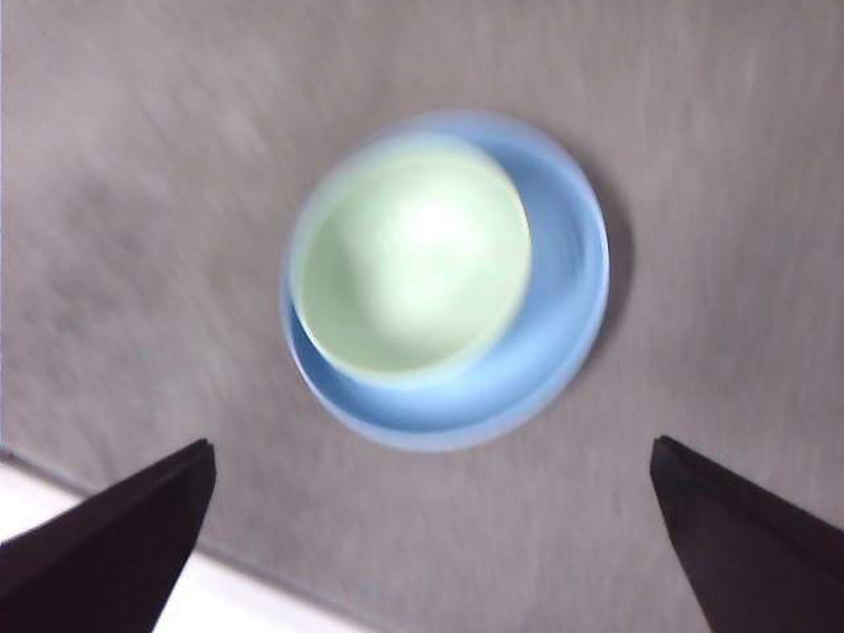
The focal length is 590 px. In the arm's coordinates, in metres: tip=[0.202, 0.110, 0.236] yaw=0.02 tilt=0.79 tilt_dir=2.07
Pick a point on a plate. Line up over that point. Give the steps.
Plate: at (554, 329)
Going straight down, the gripper lands at: (604, 490)
Error right in the image ~ -0.017 m
Error up in the image ~ 0.085 m
Image right, in the arm's axes = (cos(yaw), sin(yaw)) = (cos(0.02), sin(0.02)) = (1.000, 0.020)
Image up, in the arm's axes = (-sin(yaw), cos(yaw)) = (-0.020, 1.000)
Move = error right * image right + error up * image up = -0.017 * (1.000, 0.020) + 0.085 * (-0.020, 1.000) = (-0.019, 0.085) m
Goal = tip + move = (0.202, 0.110) + (-0.019, 0.085) = (0.183, 0.195) m
Length of the move = sqrt((-0.019)**2 + 0.085**2) = 0.087 m
Lined up already (within 0.02 m)? 0.087 >= 0.02, so no
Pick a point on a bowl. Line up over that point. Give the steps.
Bowl: at (410, 259)
Going straight down, the gripper lands at: (604, 490)
Error right in the image ~ -0.102 m
Error up in the image ~ 0.137 m
Image right, in the arm's axes = (cos(yaw), sin(yaw)) = (cos(0.02), sin(0.02)) = (1.000, 0.020)
Image up, in the arm's axes = (-sin(yaw), cos(yaw)) = (-0.020, 1.000)
Move = error right * image right + error up * image up = -0.102 * (1.000, 0.020) + 0.137 * (-0.020, 1.000) = (-0.105, 0.135) m
Goal = tip + move = (0.202, 0.110) + (-0.105, 0.135) = (0.097, 0.245) m
Length of the move = sqrt((-0.105)**2 + 0.135**2) = 0.171 m
Lined up already (within 0.02 m)? 0.171 >= 0.02, so no
